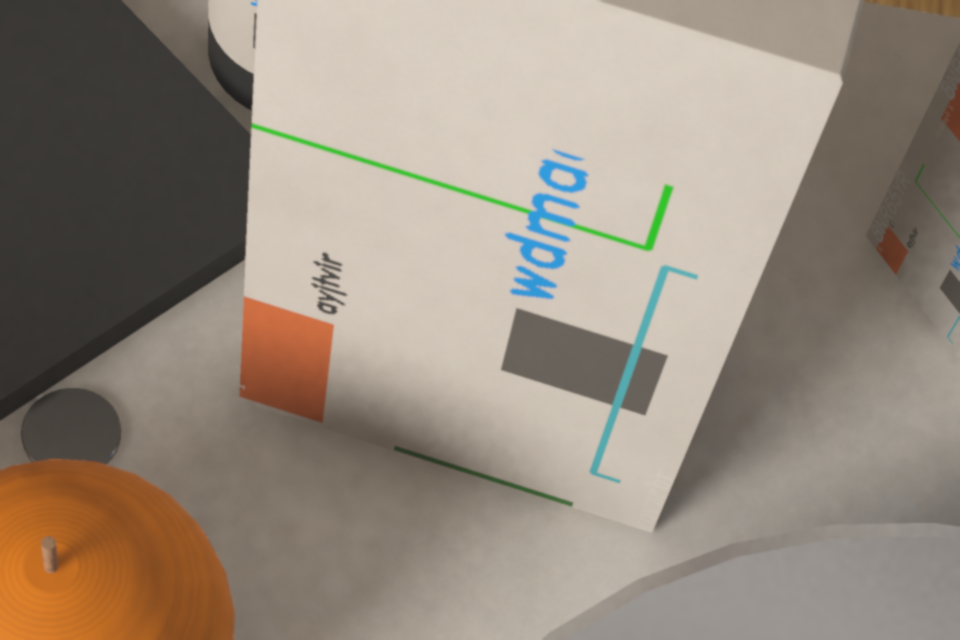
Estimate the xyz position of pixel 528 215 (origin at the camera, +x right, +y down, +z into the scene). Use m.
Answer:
(0.009, -0.019, 0.398)

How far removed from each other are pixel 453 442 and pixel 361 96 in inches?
4.50

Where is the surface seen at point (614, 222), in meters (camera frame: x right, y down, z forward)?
(0.024, -0.017, 0.392)

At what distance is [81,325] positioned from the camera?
0.485m

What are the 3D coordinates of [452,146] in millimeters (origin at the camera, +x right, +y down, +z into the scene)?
(-5, -30, 387)

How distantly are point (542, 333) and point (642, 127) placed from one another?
7.2cm

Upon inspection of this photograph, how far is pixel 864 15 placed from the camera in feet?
1.860

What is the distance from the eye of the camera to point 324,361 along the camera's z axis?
0.463m

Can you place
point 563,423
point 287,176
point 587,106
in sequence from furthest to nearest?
point 563,423, point 287,176, point 587,106

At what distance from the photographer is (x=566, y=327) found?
1.395 feet

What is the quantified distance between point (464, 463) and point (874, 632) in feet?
0.311

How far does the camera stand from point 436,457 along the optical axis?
1.587ft

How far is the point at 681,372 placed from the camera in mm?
427

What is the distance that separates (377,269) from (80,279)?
0.093m

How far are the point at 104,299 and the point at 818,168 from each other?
17.6 centimetres

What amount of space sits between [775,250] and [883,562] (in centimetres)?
10.7

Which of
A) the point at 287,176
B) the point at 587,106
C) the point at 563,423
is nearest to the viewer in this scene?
the point at 587,106

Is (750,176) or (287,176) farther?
(287,176)

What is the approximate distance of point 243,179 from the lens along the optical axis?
509 millimetres

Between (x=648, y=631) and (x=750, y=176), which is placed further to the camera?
(x=648, y=631)

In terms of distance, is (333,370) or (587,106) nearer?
(587,106)

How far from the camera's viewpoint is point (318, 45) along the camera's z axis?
37.5cm

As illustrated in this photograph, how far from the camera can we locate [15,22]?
524mm
